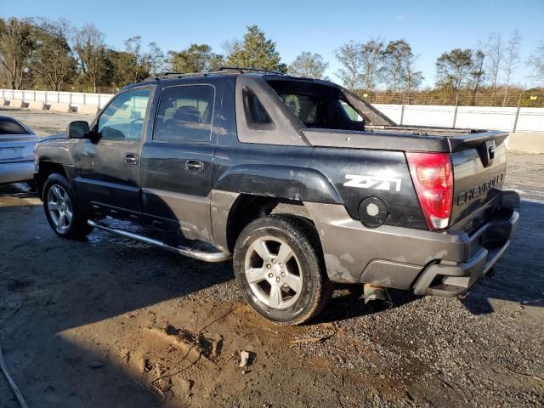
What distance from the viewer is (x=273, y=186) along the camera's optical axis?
10.1 ft

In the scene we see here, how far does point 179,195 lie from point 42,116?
32527 mm

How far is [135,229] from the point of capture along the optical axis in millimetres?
5633

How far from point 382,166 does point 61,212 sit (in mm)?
4373

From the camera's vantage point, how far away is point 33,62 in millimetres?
59656

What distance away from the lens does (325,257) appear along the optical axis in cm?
292

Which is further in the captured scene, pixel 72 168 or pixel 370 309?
pixel 72 168

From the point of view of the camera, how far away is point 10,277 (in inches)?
161

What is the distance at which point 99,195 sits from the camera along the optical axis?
183 inches

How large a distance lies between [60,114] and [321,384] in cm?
3858

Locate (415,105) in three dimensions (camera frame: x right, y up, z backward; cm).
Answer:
(950, 651, -2745)

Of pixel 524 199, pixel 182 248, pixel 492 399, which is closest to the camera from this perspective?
pixel 492 399

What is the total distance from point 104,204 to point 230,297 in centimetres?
192

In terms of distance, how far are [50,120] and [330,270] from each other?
28.5 m

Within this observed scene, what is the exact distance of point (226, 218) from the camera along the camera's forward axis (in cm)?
344

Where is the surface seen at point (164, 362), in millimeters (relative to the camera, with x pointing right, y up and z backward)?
(-717, -1058, -2762)

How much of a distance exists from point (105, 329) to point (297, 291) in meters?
1.50

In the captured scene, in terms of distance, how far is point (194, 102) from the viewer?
3.81m

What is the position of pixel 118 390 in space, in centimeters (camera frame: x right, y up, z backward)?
(-92, -112, -249)

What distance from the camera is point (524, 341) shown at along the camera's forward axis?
3084mm

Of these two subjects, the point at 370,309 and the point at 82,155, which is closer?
the point at 370,309

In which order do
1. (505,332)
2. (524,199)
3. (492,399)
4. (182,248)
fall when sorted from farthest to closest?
1. (524,199)
2. (182,248)
3. (505,332)
4. (492,399)

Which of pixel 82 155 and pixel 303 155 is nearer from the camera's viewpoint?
pixel 303 155
